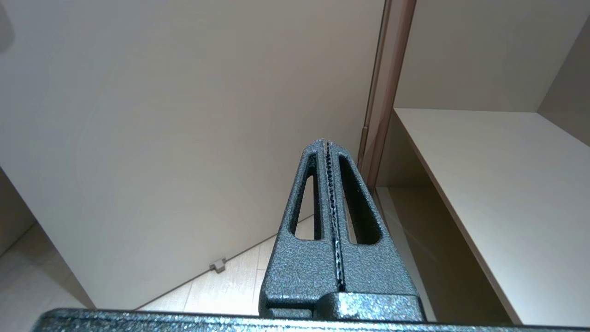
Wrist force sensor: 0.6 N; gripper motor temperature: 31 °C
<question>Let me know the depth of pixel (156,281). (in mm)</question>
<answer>880</answer>
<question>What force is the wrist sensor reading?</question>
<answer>The wrist force sensor reads 0.6 N.</answer>
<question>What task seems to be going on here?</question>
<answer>Possibly opening or closing a door</answer>
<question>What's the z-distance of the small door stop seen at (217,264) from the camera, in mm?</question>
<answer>949</answer>
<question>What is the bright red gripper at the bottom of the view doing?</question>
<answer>The gripper is dark grey, not red.</answer>
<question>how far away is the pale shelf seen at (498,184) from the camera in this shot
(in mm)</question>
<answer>655</answer>
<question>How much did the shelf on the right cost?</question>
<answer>The photo can't show what the shelf cost.</answer>
